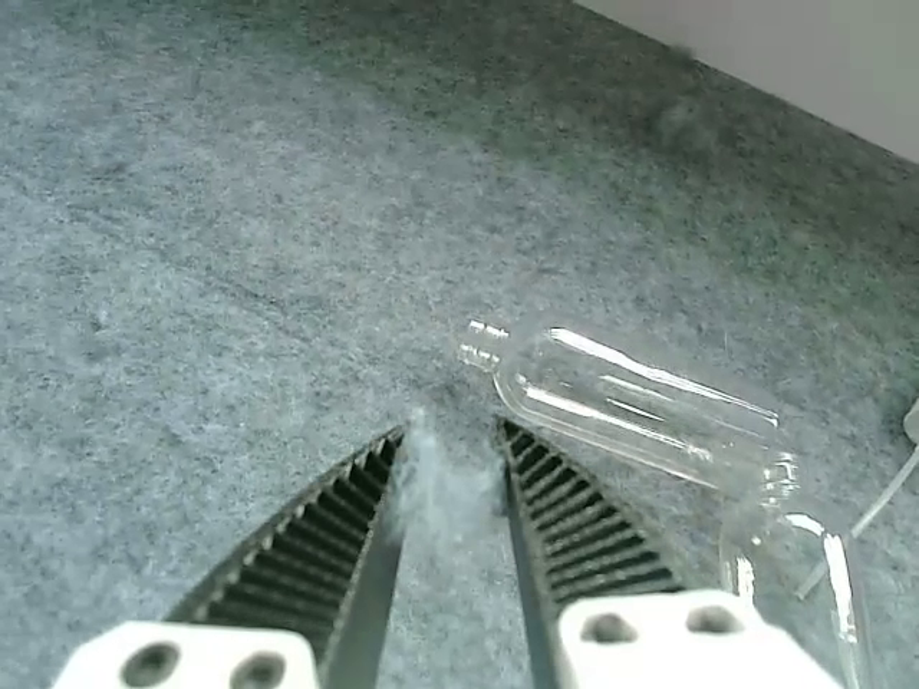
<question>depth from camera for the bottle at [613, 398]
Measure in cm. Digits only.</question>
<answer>26.0</answer>
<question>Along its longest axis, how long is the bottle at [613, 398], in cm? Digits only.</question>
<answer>13.3</answer>
